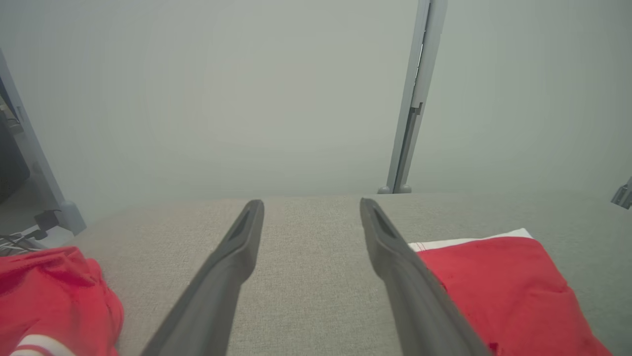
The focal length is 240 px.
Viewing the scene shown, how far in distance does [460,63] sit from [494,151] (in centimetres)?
32.2

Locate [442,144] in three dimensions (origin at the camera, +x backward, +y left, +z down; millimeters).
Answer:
(-748, -394, -140)

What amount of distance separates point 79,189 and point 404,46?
38.15 inches

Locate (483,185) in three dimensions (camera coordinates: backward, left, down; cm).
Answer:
(-83.5, -58.4, -1.4)

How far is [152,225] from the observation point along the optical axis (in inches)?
14.97

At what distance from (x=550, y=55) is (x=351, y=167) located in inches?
25.26

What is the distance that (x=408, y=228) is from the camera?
366mm

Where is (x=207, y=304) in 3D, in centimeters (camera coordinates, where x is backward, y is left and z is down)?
(-6.1, 2.7, 2.9)

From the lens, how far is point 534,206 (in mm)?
448

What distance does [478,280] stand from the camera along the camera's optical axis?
215mm

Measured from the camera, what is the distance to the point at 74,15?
1.593ft

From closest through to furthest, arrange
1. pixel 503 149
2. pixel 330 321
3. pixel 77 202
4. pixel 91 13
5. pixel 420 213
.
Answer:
pixel 330 321
pixel 420 213
pixel 91 13
pixel 77 202
pixel 503 149

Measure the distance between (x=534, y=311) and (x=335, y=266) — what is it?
7.35 inches

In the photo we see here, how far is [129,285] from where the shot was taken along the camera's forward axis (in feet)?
0.881

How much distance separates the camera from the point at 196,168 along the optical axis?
2.244 feet

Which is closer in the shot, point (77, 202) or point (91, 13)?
point (91, 13)

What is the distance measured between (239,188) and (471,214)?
58.8 cm

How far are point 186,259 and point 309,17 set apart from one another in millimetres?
565

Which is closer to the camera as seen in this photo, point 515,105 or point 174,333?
point 174,333

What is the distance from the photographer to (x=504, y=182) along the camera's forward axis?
83.8 centimetres

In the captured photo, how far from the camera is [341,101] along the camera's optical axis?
25.56 inches

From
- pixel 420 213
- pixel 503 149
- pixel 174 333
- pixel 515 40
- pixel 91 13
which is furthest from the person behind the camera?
pixel 503 149

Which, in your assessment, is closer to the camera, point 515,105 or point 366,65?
point 366,65
